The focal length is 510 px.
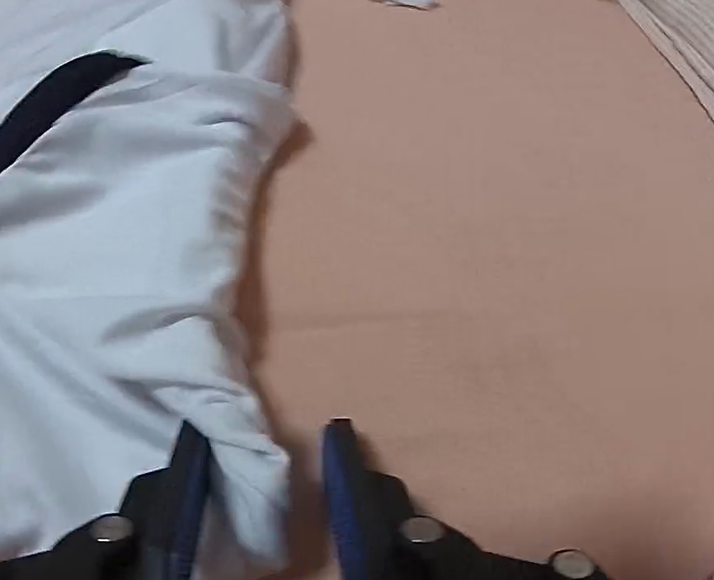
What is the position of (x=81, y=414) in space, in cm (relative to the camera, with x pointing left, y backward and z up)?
(7.5, -12.1, -3.5)

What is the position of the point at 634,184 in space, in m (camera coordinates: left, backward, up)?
(-0.121, -0.192, 0.045)

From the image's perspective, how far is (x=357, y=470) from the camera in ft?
0.321

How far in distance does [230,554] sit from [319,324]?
0.252 ft

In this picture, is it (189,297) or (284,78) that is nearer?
(189,297)

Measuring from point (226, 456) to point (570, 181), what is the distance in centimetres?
16.6

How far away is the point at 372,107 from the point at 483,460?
5.99 inches

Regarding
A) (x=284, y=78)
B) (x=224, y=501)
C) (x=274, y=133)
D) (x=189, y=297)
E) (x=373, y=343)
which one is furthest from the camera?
(x=284, y=78)

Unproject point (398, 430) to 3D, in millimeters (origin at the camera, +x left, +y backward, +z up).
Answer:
(-13, -141, -40)

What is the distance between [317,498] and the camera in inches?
5.10

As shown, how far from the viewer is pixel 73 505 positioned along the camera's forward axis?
111 millimetres

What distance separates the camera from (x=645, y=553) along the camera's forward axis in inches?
4.68

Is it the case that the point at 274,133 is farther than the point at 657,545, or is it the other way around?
the point at 274,133

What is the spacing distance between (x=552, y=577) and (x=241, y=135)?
16.0 cm

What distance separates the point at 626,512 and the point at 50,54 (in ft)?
1.206

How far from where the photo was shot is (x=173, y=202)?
15.2cm

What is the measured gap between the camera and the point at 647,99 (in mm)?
225

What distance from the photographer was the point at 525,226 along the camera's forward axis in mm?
179

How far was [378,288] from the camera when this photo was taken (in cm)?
16.6

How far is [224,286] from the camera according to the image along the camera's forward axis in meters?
0.140

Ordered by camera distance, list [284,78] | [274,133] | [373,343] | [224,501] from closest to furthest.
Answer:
[224,501]
[373,343]
[274,133]
[284,78]

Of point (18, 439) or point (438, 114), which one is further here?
point (438, 114)

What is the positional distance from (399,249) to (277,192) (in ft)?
0.170
